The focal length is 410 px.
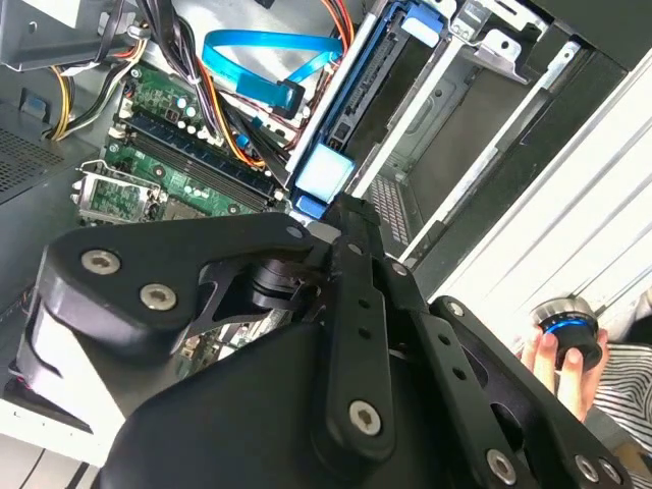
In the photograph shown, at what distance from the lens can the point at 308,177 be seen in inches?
8.31

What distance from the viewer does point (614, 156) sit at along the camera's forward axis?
1.164 ft

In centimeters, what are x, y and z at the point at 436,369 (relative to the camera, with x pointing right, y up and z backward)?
(2.3, -2.6, -8.3)

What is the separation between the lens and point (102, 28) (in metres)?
0.259

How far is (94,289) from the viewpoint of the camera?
65mm

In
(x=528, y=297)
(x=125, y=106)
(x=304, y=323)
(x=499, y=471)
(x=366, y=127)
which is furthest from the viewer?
(x=528, y=297)

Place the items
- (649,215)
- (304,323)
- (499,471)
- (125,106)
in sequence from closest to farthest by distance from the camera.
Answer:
(499,471) → (304,323) → (125,106) → (649,215)

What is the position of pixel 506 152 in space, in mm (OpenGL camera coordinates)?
(85, 42, -188)

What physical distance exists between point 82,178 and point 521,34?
356mm

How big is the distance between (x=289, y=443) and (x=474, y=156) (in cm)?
22.6

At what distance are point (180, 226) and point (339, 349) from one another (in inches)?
1.77

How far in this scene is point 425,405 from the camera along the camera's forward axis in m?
0.081

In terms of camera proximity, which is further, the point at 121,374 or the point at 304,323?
the point at 304,323

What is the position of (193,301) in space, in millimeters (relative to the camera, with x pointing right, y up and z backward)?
(-24, -11, -74)

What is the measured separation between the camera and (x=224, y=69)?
0.524 feet

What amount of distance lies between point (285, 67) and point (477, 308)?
0.318 m

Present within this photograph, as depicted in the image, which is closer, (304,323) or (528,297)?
(304,323)

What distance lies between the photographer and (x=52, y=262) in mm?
67

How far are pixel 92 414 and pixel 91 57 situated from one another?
0.265 metres

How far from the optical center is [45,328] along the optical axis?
69 millimetres

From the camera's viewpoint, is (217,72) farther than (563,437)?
Yes

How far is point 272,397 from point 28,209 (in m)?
0.321

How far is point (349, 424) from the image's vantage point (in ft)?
0.200
